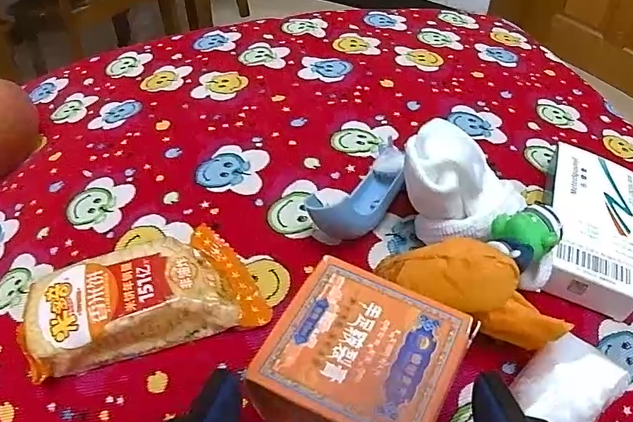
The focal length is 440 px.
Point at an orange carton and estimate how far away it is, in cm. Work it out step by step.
Position in the image: (360, 363)
Opposite edges: (275, 327), (441, 406)
Size in the image = √((441 - 275)² + (406 - 327)²) = 184 px
Actual size ≈ 4.7 cm
Distance = focal length × actual size / size in the image = 440 × 4.7 / 184 = 11.2 cm
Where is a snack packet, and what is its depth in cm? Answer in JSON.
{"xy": [133, 303], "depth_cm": 14.0}
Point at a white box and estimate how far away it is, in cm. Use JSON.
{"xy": [597, 232], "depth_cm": 17.6}
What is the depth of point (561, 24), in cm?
144.7
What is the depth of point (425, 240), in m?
0.179
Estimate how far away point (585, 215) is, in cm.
18.1
